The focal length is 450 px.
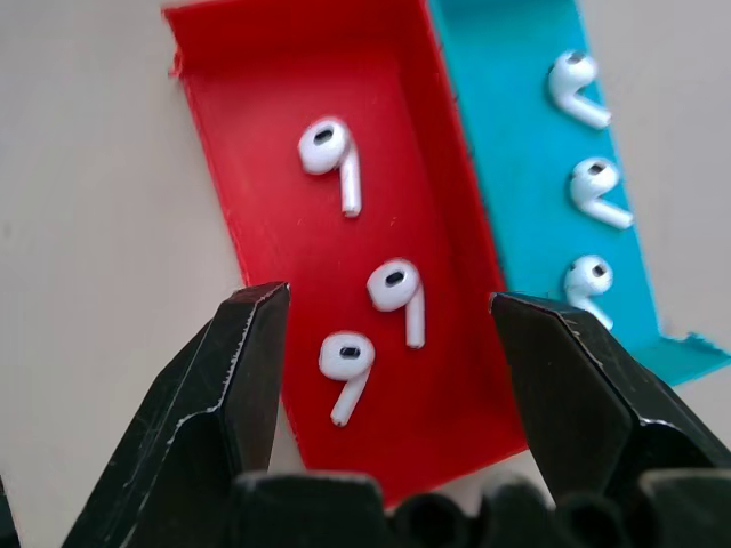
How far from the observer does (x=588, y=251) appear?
0.162 m

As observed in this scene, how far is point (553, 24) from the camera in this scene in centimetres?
16.0

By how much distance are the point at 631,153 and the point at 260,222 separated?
13.7 cm

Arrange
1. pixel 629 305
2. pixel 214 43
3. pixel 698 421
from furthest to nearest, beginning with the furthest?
1. pixel 629 305
2. pixel 214 43
3. pixel 698 421

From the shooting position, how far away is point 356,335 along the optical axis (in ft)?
0.483

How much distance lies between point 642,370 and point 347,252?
0.098 meters

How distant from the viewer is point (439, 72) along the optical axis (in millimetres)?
132

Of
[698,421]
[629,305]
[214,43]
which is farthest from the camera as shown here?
[629,305]

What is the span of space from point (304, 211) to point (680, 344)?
0.461 feet

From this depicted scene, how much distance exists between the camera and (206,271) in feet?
0.472

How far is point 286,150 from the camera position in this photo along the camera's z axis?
147 millimetres

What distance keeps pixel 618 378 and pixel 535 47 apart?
13.7 centimetres

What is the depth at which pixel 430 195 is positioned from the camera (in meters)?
0.154

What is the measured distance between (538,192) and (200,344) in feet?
0.431

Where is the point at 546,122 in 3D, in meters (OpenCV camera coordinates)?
(0.066, -0.054, 0.160)

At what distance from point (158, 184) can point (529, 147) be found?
12.6 centimetres

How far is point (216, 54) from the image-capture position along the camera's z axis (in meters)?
0.136

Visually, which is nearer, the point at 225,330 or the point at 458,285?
the point at 225,330

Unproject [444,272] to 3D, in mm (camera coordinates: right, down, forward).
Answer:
(29, 0, 155)

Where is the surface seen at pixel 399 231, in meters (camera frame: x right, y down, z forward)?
(0.013, -0.014, 0.153)

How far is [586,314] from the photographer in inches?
3.04
